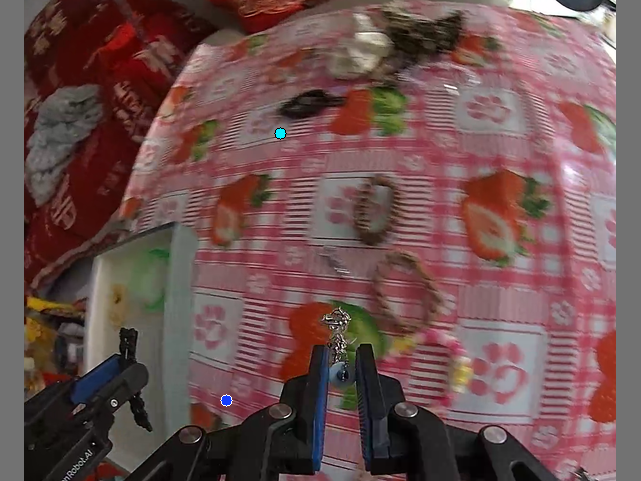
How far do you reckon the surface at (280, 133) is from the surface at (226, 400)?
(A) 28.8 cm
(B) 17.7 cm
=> (A) 28.8 cm
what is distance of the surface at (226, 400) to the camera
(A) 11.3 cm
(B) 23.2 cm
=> (B) 23.2 cm
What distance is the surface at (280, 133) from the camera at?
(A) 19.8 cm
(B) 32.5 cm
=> (B) 32.5 cm
